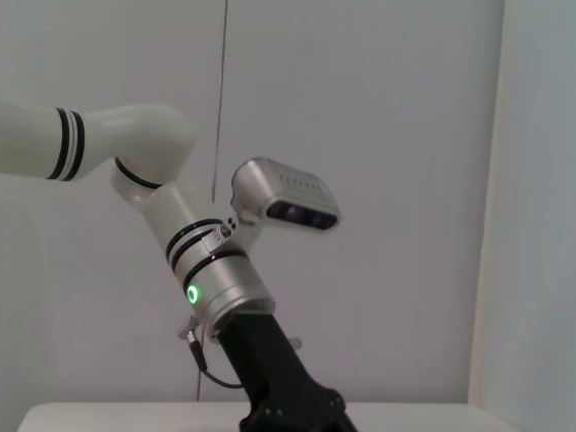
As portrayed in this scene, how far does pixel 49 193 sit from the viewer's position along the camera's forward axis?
0.696 meters

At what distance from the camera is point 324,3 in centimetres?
76.6

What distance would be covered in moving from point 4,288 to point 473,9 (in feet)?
2.197

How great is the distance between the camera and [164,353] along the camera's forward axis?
0.739 meters

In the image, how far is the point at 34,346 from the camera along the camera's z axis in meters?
0.702

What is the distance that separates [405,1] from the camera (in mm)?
792

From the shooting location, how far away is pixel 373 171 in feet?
2.612

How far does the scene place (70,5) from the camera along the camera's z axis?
2.284 ft

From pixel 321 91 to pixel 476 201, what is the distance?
261 mm

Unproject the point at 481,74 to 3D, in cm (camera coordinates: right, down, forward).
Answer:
(25.8, -18.8, 82.6)

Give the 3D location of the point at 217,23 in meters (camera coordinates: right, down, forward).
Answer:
(-0.083, -0.227, 0.736)

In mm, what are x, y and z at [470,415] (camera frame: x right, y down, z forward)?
(233, 255, 790)

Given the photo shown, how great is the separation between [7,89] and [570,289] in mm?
658

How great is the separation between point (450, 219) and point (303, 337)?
0.253 m

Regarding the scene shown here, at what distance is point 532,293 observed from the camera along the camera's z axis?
0.745 meters

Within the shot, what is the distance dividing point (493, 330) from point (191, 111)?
1.571ft

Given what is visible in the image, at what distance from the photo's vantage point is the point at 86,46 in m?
0.702

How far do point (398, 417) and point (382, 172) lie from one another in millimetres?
305
